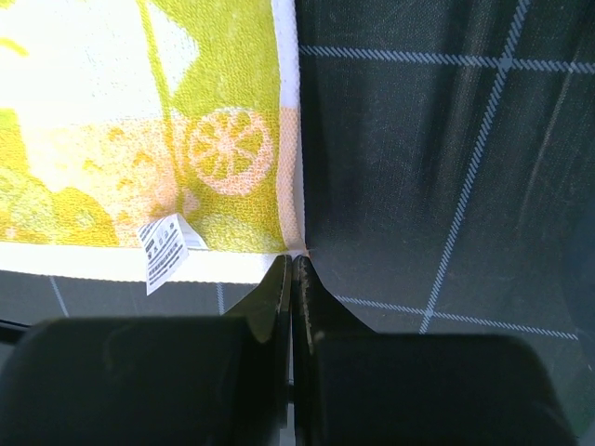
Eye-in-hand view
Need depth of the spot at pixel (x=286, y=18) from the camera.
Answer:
11.6 centimetres
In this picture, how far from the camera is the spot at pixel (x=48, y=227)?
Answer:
18.2 centimetres
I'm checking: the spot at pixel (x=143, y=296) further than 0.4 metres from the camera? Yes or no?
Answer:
no
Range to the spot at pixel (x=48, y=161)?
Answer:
16.3 centimetres
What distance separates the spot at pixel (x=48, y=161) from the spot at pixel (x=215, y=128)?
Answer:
8.5 centimetres
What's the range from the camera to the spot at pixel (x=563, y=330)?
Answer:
15.8 centimetres
